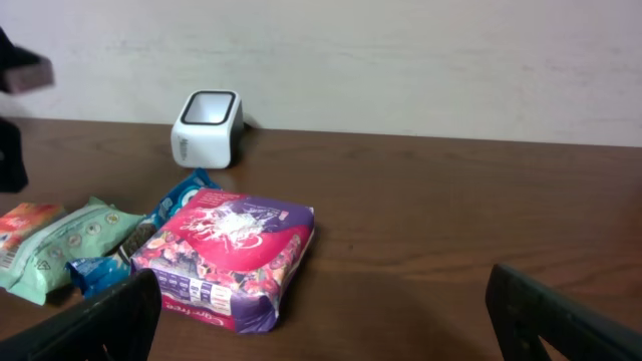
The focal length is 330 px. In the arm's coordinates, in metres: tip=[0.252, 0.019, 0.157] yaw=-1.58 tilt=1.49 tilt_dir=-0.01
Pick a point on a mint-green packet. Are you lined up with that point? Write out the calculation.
Mint-green packet: at (85, 235)
Spot straight below the gripper: below the image
Offset right in the image ≈ -0.227 m
Offset up in the image ≈ 0.179 m
Image right, in the arm's axes = (cos(yaw), sin(yaw)) = (cos(-1.58), sin(-1.58)) = (-0.009, -1.000)
Image up, in the arm's axes = (-sin(yaw), cos(yaw)) = (1.000, -0.009)
Move = offset right × image right + offset up × image up = -0.227 × (-0.009, -1.000) + 0.179 × (1.000, -0.009) = (0.181, 0.225) m
New position = tip + move = (0.252, 0.019) + (0.181, 0.225) = (0.433, 0.244) m
Length of the move = √(0.181² + 0.225²) = 0.289 m
Lined up (within 0.02 m)? 0.289 ≥ 0.02, so no
